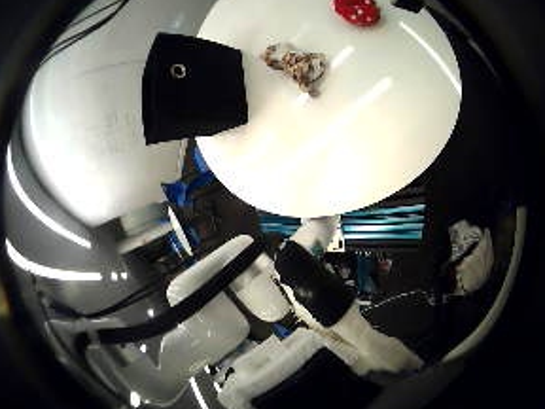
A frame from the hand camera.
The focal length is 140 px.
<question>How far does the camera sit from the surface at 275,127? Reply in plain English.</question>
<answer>Depth: 36.5 centimetres.</answer>
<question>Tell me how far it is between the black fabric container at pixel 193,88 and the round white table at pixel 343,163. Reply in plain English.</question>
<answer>Best guess: 40.3 centimetres.</answer>
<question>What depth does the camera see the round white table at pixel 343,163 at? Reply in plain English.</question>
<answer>Around 29.2 centimetres.</answer>
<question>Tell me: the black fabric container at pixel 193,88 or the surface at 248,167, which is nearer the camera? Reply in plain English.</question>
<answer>It looks like the black fabric container at pixel 193,88 is nearer.</answer>
